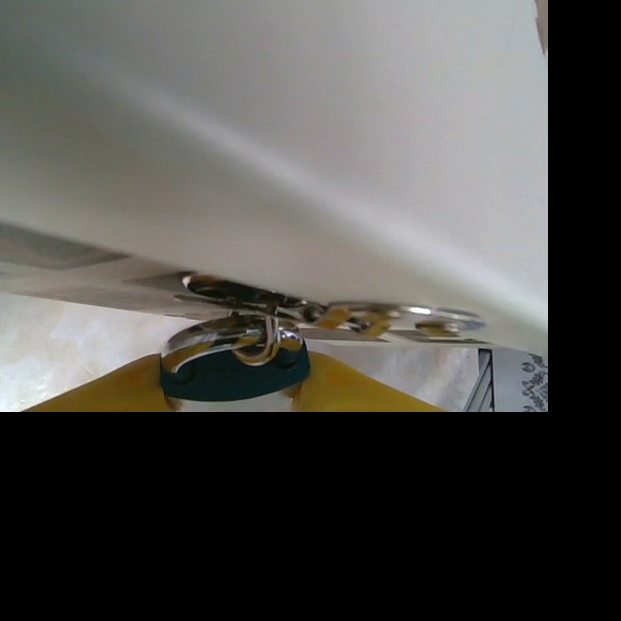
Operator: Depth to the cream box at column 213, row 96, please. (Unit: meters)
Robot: 0.040 meters
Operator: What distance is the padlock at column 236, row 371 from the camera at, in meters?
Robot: 0.078 meters
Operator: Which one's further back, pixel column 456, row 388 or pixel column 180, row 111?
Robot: Pixel column 456, row 388
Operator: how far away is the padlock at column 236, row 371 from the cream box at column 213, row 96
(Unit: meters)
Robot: 0.053 meters
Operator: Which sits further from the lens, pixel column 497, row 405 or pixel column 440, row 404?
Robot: Pixel column 497, row 405
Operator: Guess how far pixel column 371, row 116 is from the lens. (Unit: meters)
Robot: 0.053 meters
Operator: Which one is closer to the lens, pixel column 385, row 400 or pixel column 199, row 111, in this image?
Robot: Pixel column 199, row 111
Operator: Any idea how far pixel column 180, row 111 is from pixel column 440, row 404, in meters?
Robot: 0.483 meters
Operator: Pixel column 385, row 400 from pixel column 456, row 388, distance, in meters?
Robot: 0.483 meters
